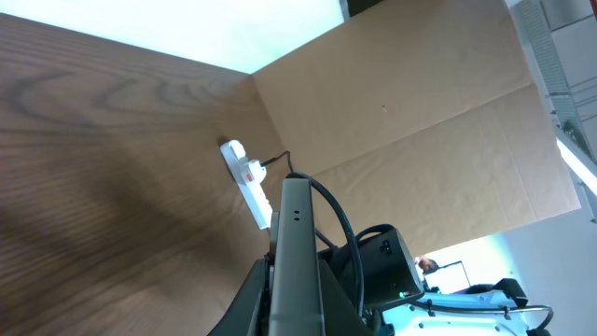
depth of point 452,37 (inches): 34.9
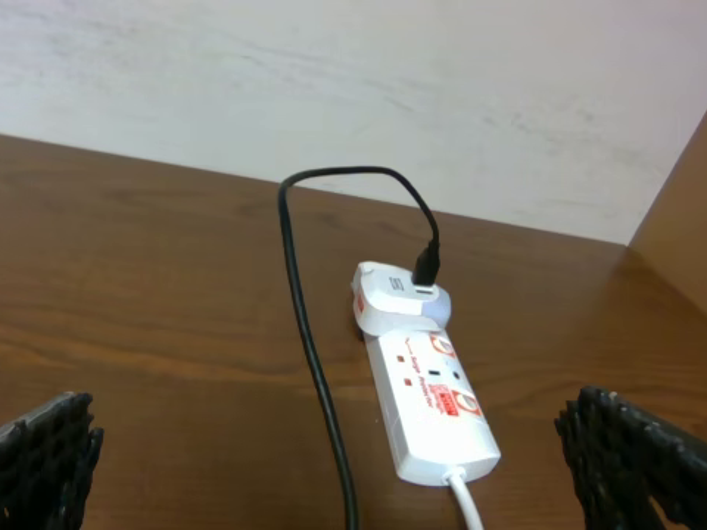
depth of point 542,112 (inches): 24.1
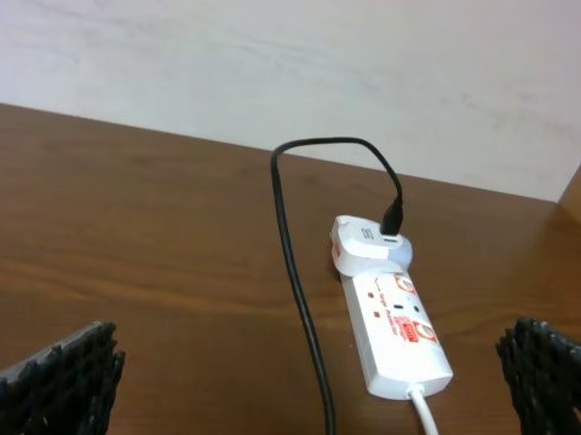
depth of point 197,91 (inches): 22.4
